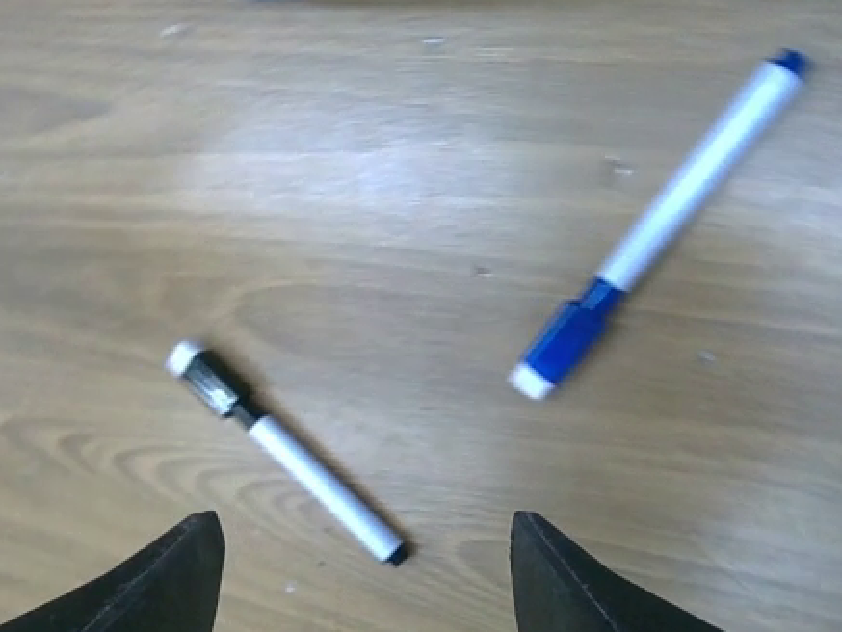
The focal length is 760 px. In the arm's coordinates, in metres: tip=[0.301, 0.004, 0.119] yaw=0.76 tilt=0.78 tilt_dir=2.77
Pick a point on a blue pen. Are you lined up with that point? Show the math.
Blue pen: at (767, 93)
Where the gripper would land if lowered straight down: (502, 434)
Offset right in the picture ≈ 0.071 m
Offset up in the picture ≈ 0.095 m
Picture right, in the arm's axes = (cos(yaw), sin(yaw)) = (cos(0.76), sin(0.76)) = (0.725, 0.689)
Picture up, in the arm's axes = (-sin(yaw), cos(yaw)) = (-0.689, 0.725)
Move = offset right × picture right + offset up × picture up = 0.071 × (0.725, 0.689) + 0.095 × (-0.689, 0.725) = (-0.014, 0.118) m
Target = tip + move = (0.301, 0.004) + (-0.014, 0.118) = (0.287, 0.122) m
Length of the move = √((-0.014)² + 0.118²) = 0.119 m
Lined up (within 0.02 m)? 0.119 ≥ 0.02, so no
